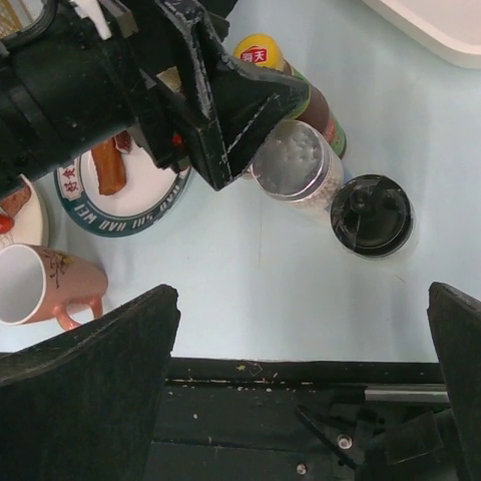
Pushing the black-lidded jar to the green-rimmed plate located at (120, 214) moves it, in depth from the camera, farther
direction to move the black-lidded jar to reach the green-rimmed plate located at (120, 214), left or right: left
